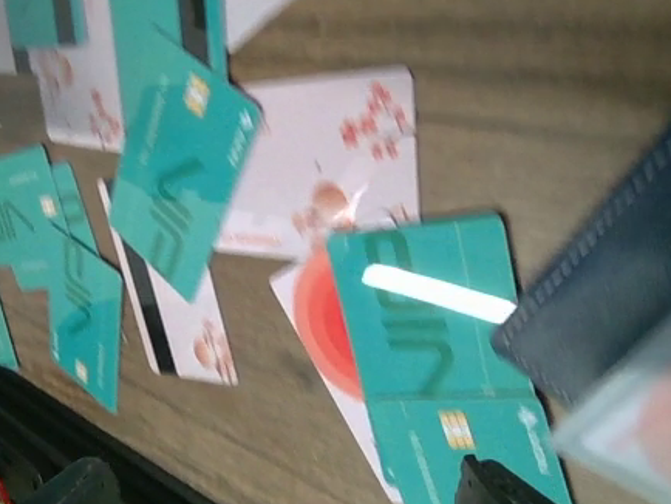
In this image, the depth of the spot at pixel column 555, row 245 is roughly 14.7cm.
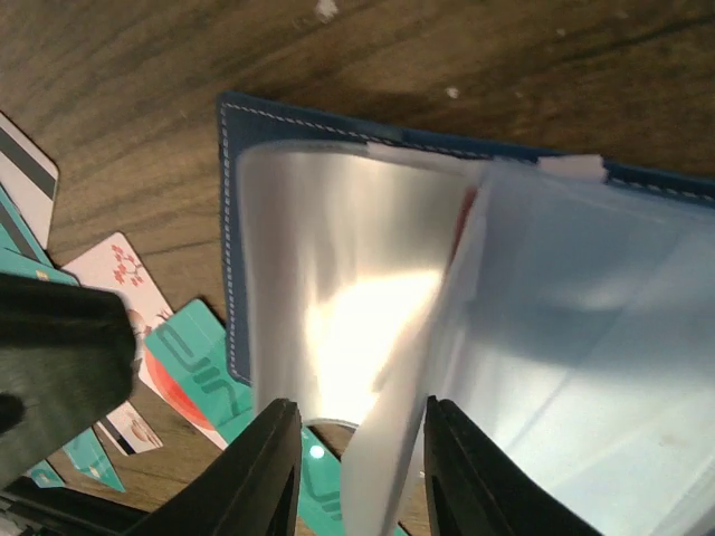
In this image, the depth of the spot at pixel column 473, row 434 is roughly 7.4cm.
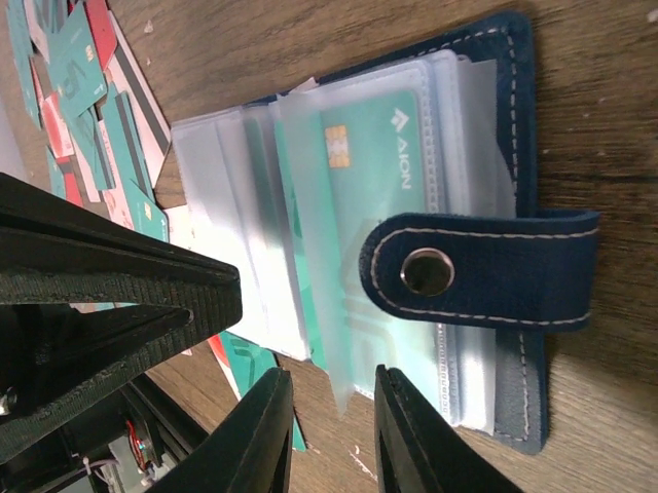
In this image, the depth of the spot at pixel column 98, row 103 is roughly 27.3cm.
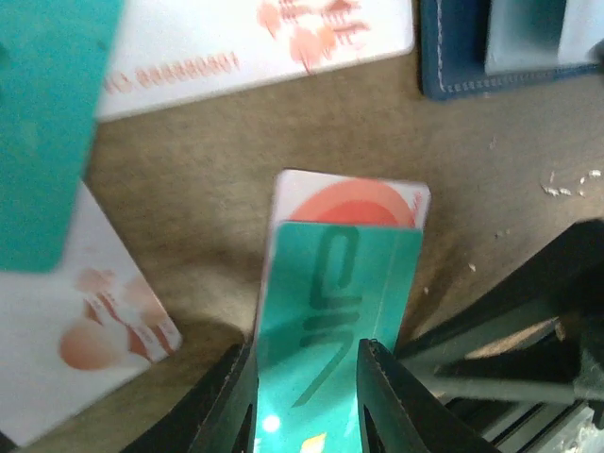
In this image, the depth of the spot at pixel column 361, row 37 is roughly 8.7cm.
